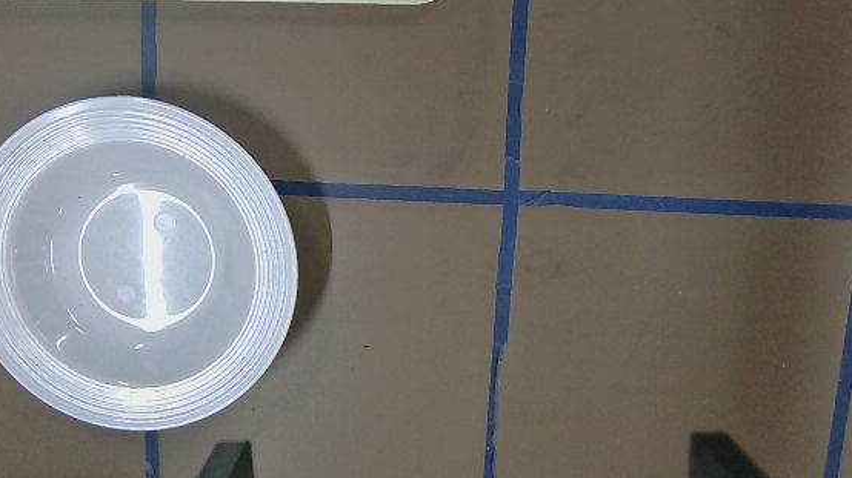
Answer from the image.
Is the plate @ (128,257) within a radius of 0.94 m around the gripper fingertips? yes
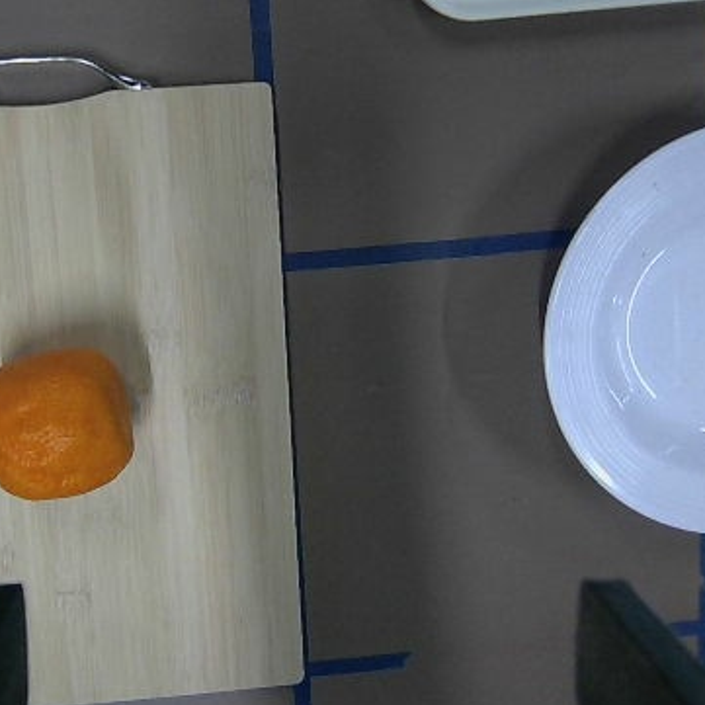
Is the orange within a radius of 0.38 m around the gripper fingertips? yes
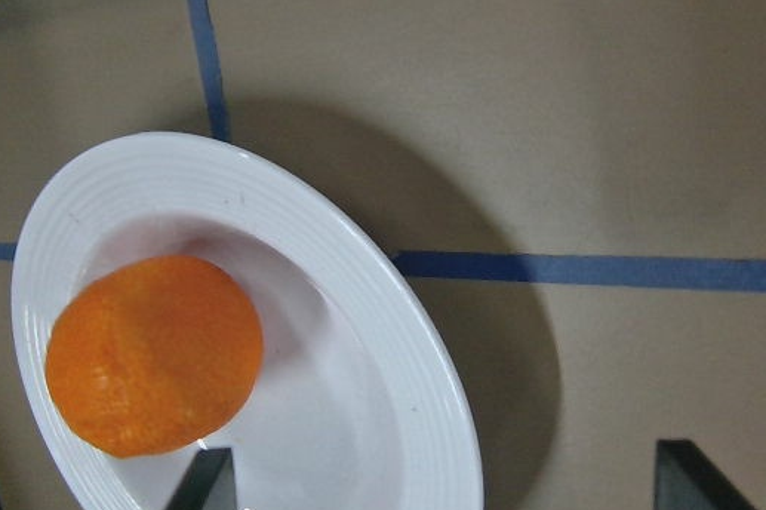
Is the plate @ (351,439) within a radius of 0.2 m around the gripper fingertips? yes
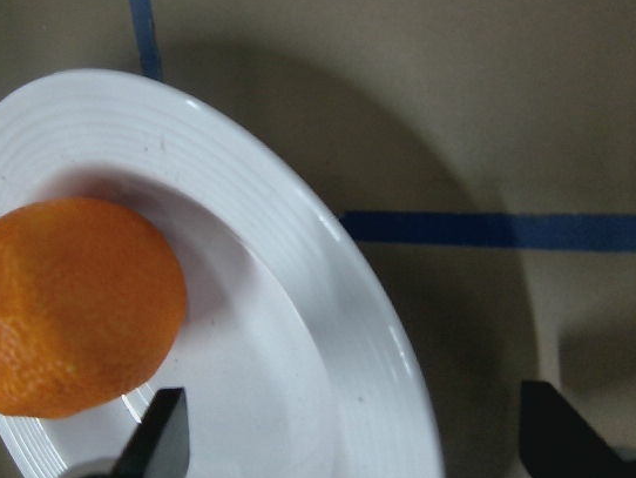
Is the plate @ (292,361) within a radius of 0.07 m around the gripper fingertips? yes
